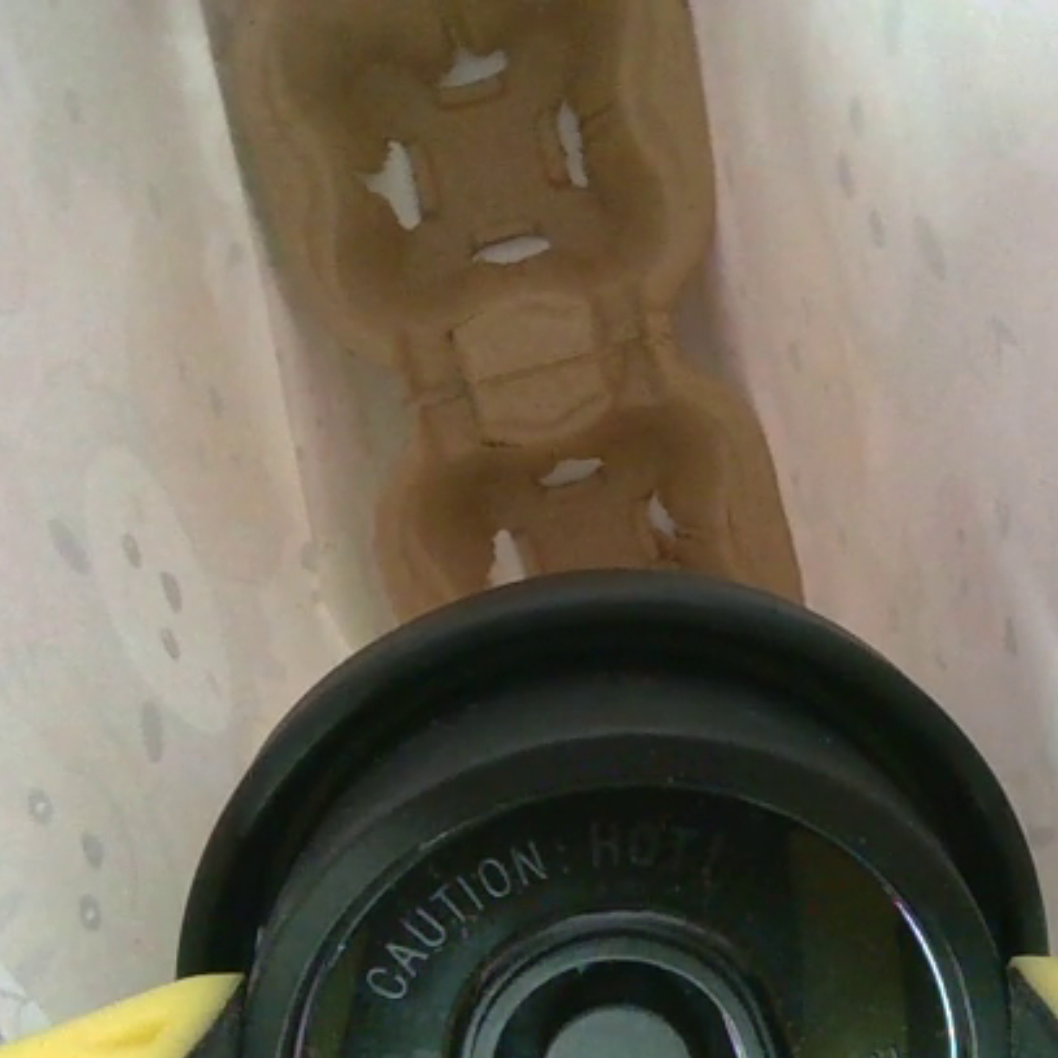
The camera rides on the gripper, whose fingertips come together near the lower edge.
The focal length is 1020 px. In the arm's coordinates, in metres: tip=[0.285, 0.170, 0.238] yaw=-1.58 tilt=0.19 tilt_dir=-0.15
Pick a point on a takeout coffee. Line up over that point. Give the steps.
Takeout coffee: at (614, 937)
Spot straight below the gripper: (626, 1022)
Offset right in the picture ≈ 0.000 m
Offset up in the picture ≈ 0.014 m
Picture right, in the arm's axes = (cos(yaw), sin(yaw)) = (cos(-1.58), sin(-1.58)) = (-0.009, -1.000)
Picture up, in the arm's axes = (-sin(yaw), cos(yaw)) = (1.000, -0.009)
Move = offset right · picture right + offset up · picture up = 0.000 · (-0.009, -1.000) + 0.014 · (1.000, -0.009) = (0.014, 0.000) m
New position = tip + move = (0.285, 0.170) + (0.014, 0.000) = (0.299, 0.170) m
Distance to move = √(0.014² + 0.000²) = 0.014 m
Lined up before moving (within 0.02 m)? 0.014 < 0.02, so yes
